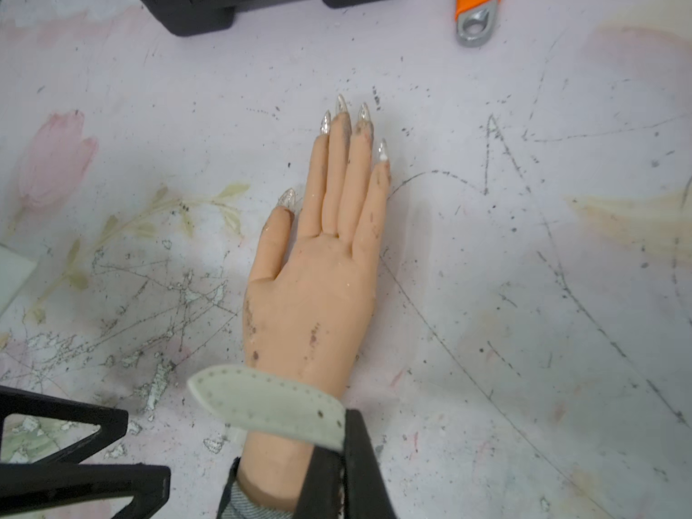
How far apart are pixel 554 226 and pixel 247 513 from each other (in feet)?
0.685

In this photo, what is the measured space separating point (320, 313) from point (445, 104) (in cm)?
15.3

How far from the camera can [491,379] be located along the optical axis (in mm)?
166

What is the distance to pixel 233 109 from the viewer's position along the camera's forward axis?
254mm

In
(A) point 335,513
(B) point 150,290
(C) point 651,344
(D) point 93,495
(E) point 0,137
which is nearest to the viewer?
(A) point 335,513

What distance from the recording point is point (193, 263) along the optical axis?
23.3 centimetres

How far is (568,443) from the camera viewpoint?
153mm

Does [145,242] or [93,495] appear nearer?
[93,495]

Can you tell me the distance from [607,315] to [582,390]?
0.124ft

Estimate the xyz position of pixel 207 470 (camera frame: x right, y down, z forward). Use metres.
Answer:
(-0.091, 0.128, 0.197)

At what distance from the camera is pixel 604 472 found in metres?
0.147

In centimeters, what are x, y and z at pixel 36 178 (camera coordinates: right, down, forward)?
(-32.6, -7.9, 30.8)

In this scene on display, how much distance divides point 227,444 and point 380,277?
14.2 cm

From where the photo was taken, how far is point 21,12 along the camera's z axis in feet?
1.282

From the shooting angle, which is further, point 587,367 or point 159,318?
point 159,318

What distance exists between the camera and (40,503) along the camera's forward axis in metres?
0.102

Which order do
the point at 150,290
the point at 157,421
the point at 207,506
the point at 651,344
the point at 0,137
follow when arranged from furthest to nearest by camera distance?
the point at 0,137
the point at 150,290
the point at 157,421
the point at 207,506
the point at 651,344

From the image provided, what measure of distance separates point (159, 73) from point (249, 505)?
13.46 inches

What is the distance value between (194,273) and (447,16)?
0.256 m

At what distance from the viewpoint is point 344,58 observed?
23.5cm

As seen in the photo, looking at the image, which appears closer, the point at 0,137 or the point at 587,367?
the point at 587,367

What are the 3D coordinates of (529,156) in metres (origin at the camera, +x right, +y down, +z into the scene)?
(0.109, -0.058, 0.185)

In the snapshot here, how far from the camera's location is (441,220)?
190 mm
